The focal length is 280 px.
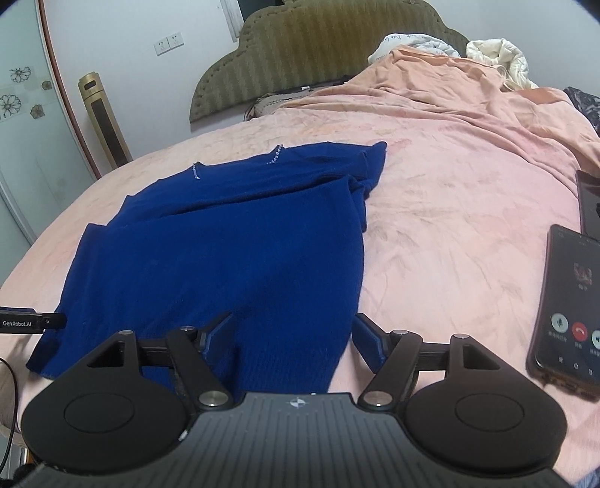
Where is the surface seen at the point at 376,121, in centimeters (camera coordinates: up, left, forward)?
(24.7, -15.1, 47.9)

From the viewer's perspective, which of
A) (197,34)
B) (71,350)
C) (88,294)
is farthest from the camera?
(197,34)

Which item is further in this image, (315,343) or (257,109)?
(257,109)

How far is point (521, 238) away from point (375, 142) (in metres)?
0.269

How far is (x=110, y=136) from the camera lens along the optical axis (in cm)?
113.9

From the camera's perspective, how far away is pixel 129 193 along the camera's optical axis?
0.537 metres

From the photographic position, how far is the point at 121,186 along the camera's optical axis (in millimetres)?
614

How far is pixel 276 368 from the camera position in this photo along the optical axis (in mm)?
157

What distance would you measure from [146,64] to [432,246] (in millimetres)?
1718

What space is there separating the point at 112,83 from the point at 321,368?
5.942 ft

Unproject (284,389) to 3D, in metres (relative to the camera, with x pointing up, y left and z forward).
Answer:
(-0.079, 0.007, 0.145)

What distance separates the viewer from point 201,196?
356 mm

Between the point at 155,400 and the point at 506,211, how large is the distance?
0.296 meters

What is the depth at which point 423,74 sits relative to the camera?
1.925 feet

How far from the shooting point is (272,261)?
22.4 centimetres

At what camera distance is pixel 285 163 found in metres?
0.388

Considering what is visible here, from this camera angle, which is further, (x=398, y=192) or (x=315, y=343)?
(x=398, y=192)

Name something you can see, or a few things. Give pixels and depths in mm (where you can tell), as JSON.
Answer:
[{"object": "orange blanket", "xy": [450, 94], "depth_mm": 510}, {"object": "headboard", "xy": [319, 49], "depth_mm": 1293}, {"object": "phone", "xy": [566, 311]}]
